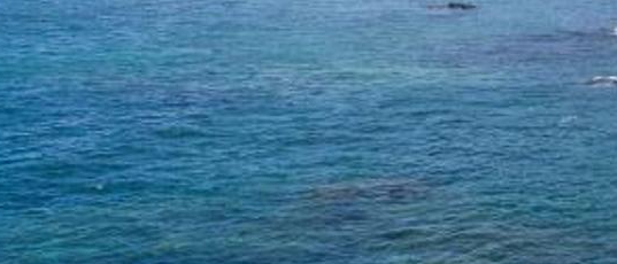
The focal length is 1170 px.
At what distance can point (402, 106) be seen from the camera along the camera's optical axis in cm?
6228

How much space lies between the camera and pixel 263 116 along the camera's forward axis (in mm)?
61212

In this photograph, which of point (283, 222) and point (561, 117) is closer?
point (283, 222)

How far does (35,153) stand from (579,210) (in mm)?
25519

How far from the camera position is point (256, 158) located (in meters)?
54.0

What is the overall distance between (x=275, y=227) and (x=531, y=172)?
40.4ft

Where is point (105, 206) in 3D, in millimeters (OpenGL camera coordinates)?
(-8138, -3000, -48211)

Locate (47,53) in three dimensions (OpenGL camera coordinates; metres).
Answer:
(-16.86, 5.09, -78.58)

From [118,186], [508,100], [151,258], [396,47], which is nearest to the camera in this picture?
[151,258]

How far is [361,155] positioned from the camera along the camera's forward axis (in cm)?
5380

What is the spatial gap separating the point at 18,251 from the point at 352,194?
13249mm

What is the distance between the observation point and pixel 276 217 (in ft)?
151

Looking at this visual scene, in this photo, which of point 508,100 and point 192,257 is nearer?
point 192,257

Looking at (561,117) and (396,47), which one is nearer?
(561,117)

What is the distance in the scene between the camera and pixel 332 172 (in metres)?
51.5

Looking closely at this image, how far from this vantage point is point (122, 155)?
54996mm

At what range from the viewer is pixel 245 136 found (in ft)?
190

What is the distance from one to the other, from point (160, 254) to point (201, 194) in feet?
22.9

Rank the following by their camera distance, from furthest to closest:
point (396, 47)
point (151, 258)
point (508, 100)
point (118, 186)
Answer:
1. point (396, 47)
2. point (508, 100)
3. point (118, 186)
4. point (151, 258)

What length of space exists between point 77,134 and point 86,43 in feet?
80.3

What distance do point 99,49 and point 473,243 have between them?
43245mm

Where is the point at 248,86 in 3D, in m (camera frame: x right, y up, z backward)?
(-3.39, 2.59, -68.10)

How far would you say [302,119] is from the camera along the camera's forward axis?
6034 cm
